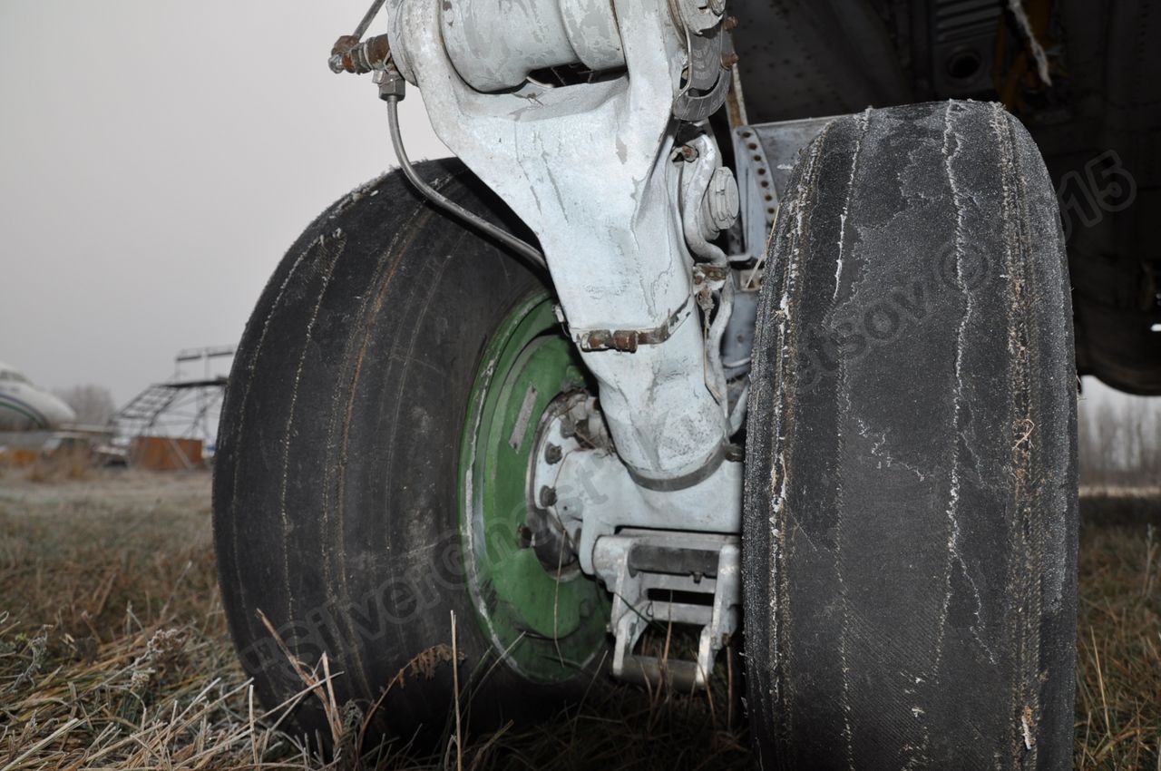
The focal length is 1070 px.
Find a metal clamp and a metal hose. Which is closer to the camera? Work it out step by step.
Metal clamp: at (658, 601), depth: about 153.4 cm
Metal hose: at (451, 206), depth: about 129.8 cm
Comparison: 129.8 < 153.4
Closer to the camera: metal hose
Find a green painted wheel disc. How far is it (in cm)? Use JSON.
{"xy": [502, 502], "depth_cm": 148.3}
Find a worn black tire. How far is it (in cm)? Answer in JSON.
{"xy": [363, 458], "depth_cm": 126.8}
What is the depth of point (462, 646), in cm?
135.9
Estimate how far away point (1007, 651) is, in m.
0.943
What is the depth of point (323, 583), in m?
1.255
